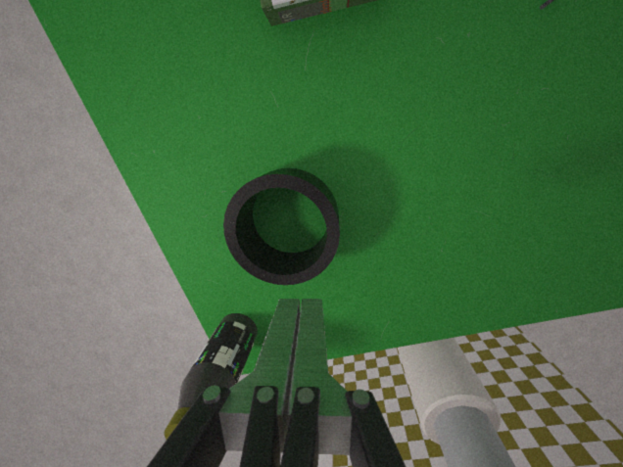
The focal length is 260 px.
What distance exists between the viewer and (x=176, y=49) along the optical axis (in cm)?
21.6

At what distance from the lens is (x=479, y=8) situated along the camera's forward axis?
0.190 metres

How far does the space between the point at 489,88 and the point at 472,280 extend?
175mm

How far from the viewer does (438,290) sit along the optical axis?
269mm

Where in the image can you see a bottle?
[216, 362]

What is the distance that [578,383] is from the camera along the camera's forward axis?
3.849 feet

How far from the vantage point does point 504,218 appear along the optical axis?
0.239 m

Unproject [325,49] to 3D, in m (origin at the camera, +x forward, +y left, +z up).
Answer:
(0.207, -0.012, 0.147)

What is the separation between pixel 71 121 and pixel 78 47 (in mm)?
1069

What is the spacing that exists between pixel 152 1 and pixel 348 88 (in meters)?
0.170

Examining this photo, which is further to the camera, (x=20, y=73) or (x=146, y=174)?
(x=20, y=73)

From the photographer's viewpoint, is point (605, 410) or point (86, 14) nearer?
point (86, 14)

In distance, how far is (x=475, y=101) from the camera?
0.689ft

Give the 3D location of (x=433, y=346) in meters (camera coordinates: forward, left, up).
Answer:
(0.362, -0.173, -0.160)

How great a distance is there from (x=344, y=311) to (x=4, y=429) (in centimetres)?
274.1

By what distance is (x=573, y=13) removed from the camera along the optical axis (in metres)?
0.187

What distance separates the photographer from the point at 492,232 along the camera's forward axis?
0.244 meters
